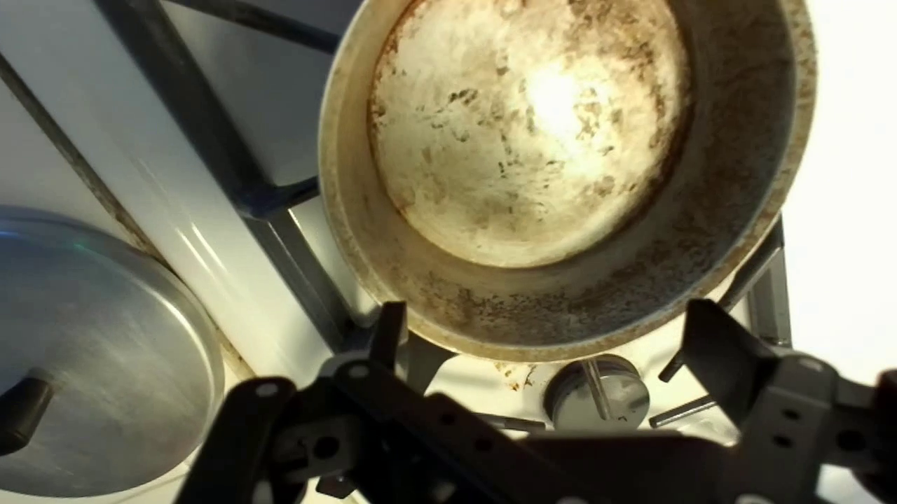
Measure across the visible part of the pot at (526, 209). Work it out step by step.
Actual span ≈ 16.1 cm
Opposite edges: (320, 181), (792, 181)
Span in the image = 792 - 320 = 472 px
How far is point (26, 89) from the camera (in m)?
0.211
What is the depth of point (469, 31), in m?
0.200
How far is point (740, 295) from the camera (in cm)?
29.1
